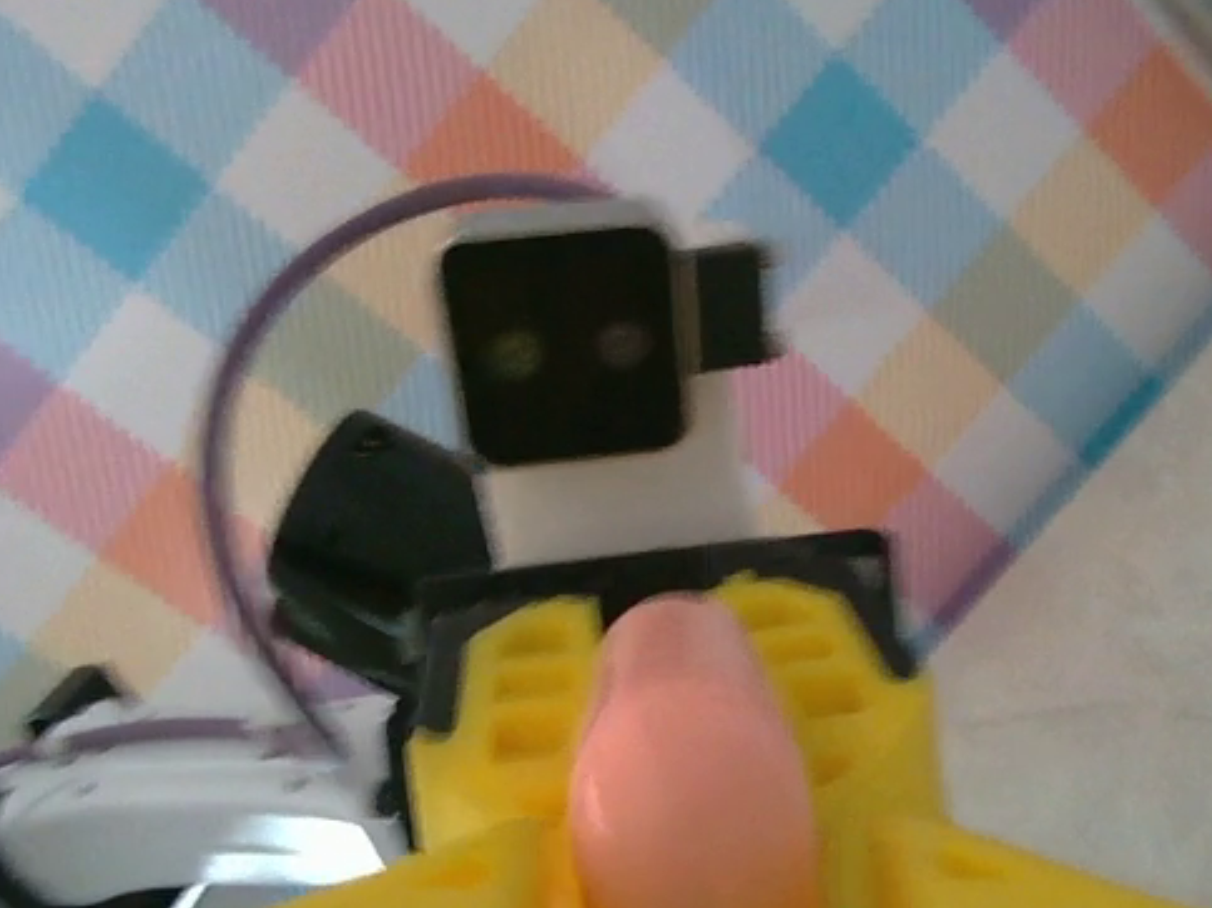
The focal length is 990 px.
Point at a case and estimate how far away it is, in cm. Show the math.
Position in the image: (683, 821)
Opposite edges: (575, 856), (815, 841)
Size in pixels = sqrt((815 - 575)^2 + (856 - 841)^2) = 240 px
Real size: about 2.0 cm
Depth = focal length * real size / size in pixels = 990 * 2.0 / 240 = 8.2 cm
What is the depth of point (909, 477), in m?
0.771
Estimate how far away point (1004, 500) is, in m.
0.788
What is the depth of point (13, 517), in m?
0.685
